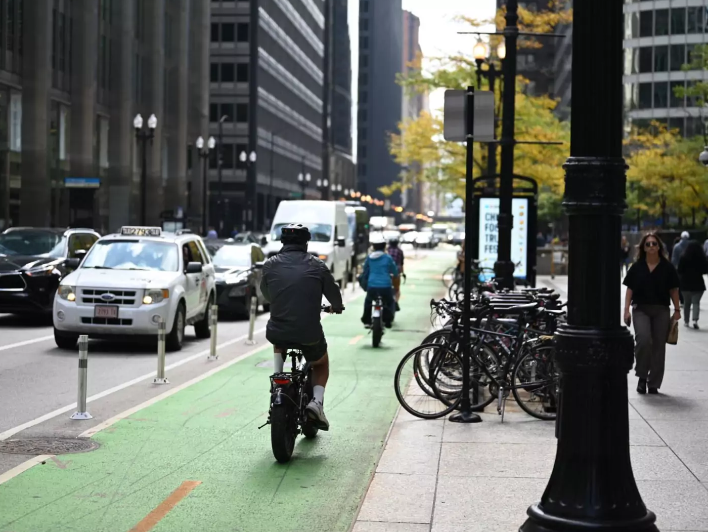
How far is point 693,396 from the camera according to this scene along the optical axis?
13.6m

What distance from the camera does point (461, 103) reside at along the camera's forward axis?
40.9ft

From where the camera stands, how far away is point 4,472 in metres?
9.14

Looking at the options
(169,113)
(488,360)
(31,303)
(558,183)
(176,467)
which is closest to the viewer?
(176,467)

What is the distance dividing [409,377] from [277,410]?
3325 millimetres

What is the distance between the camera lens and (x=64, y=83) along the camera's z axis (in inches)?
2218

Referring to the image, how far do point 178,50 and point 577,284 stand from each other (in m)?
70.7

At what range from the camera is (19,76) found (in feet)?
167

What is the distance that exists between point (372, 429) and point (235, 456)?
2.09 meters

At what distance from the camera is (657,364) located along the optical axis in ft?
45.7

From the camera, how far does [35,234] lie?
25.2 m

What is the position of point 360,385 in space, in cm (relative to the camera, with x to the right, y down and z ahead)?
(8, 152, 1533)

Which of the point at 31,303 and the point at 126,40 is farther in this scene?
the point at 126,40

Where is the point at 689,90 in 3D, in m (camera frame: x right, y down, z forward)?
(14.05, -7.35, 50.40)

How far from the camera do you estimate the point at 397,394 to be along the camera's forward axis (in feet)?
40.0

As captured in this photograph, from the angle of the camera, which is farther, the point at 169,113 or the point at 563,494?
the point at 169,113

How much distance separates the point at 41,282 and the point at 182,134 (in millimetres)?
53251

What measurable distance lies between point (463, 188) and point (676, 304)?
3834 centimetres

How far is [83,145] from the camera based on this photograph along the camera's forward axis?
187 feet

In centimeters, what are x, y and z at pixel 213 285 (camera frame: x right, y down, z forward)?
(-258, 35, 2209)

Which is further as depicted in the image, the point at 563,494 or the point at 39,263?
the point at 39,263

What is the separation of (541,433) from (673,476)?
235 cm

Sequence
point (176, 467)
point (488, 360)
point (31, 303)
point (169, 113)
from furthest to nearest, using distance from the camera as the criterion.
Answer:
point (169, 113), point (31, 303), point (488, 360), point (176, 467)
